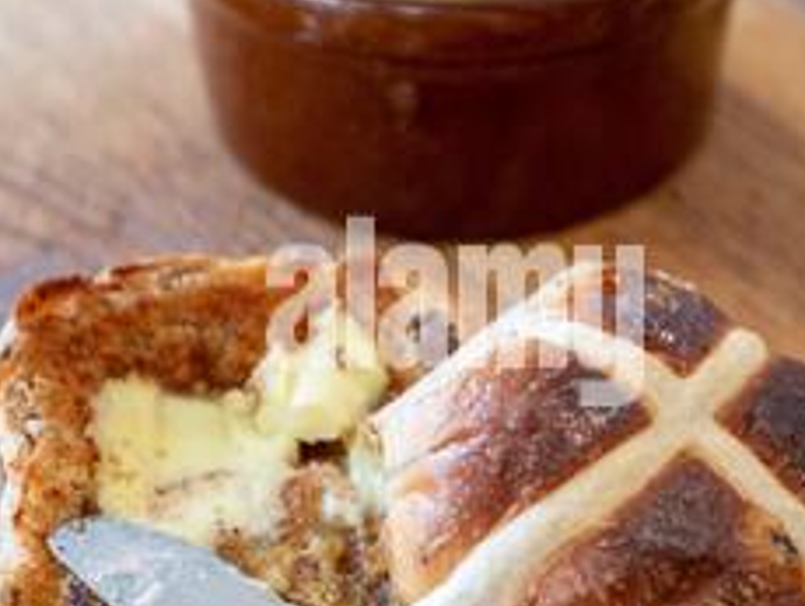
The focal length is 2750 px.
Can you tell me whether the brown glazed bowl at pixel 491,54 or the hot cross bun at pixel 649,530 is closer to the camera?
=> The hot cross bun
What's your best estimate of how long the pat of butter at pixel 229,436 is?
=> Around 4.8 cm
